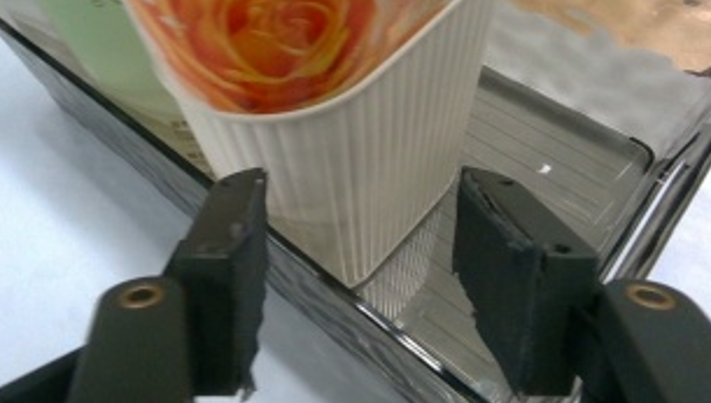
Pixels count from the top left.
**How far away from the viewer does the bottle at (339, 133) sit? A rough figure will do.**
96 millimetres

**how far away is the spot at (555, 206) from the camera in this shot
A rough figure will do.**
216 millimetres

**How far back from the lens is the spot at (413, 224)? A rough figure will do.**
207 millimetres

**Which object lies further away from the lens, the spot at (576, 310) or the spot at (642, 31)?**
the spot at (642, 31)

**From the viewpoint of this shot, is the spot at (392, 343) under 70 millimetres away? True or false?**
false

